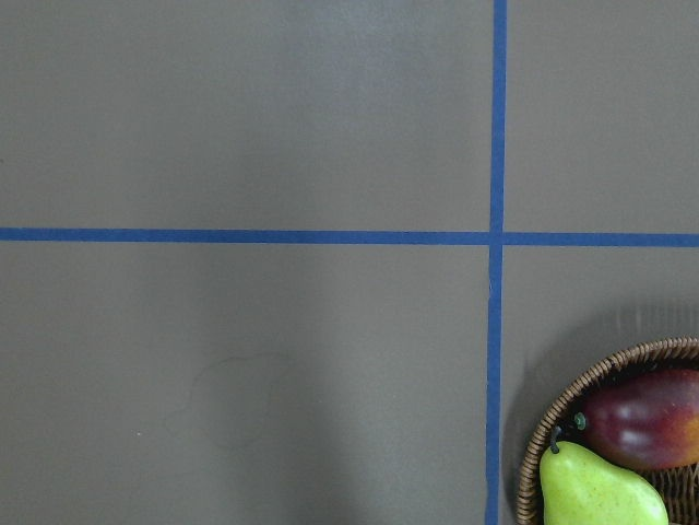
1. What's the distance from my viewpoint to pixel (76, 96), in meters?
0.389m
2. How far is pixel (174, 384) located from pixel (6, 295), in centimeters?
14.8cm
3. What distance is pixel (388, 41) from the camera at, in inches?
15.2in
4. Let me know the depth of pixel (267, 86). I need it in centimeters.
38.7cm
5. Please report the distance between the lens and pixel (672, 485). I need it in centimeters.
37.5cm
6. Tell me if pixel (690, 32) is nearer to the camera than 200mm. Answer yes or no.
no
